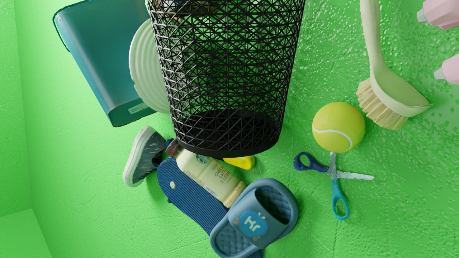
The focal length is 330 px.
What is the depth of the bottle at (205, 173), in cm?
62.1
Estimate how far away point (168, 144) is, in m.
0.816
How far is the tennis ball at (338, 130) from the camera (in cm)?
42.4
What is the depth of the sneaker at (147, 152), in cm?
87.0
